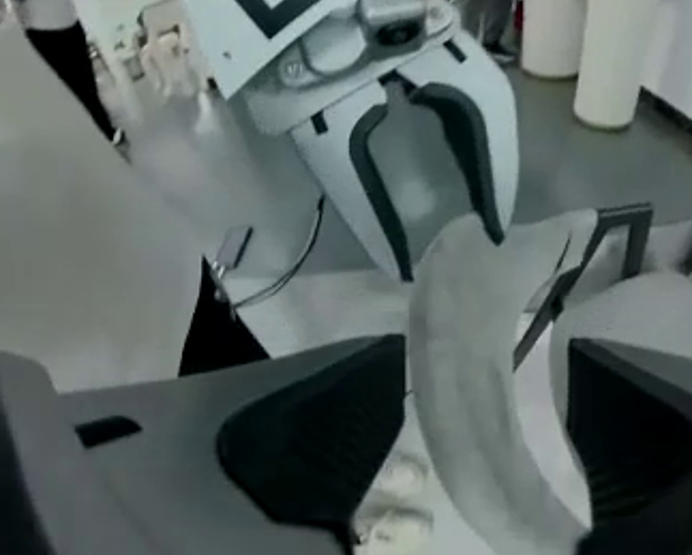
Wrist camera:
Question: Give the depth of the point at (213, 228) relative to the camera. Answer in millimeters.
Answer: 1210 mm.

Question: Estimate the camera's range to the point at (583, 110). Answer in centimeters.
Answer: 96.7 cm.

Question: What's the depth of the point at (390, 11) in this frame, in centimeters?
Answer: 8.8 cm.

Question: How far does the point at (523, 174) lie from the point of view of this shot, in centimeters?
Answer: 92.5 cm.

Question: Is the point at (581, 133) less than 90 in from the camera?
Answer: Yes.

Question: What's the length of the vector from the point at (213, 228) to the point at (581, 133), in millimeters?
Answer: 1477 mm.

